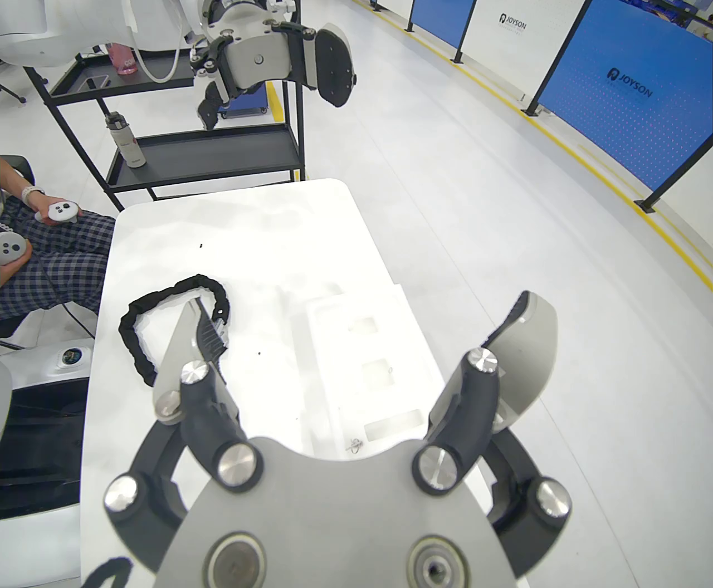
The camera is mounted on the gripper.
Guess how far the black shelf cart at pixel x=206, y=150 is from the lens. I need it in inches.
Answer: 44.6
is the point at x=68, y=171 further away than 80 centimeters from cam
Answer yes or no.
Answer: yes
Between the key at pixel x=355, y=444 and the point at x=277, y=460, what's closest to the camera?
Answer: point at x=277, y=460
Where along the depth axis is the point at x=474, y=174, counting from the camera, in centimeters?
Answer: 182.0
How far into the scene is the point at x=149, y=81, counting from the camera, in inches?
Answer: 31.0
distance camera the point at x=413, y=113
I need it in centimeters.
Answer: 222.3
